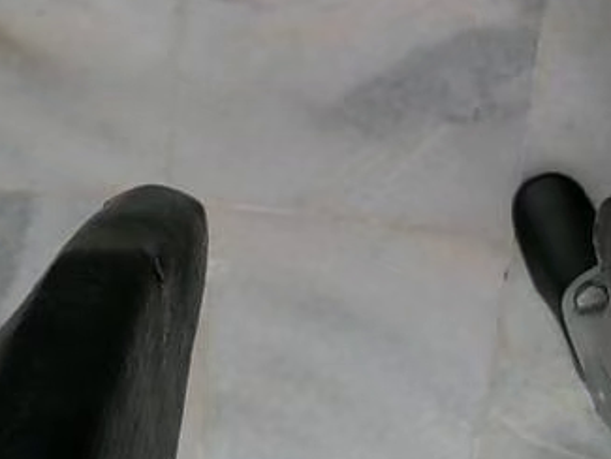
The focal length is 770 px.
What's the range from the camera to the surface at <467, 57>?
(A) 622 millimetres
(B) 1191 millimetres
A
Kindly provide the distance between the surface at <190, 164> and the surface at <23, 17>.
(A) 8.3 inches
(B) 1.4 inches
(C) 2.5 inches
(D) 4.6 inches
A
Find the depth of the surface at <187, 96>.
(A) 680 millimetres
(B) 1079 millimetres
A
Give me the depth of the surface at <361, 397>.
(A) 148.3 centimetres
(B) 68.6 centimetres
B
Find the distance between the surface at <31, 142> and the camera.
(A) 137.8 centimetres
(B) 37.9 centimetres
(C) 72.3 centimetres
C
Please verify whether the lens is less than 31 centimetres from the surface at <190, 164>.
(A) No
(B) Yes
A
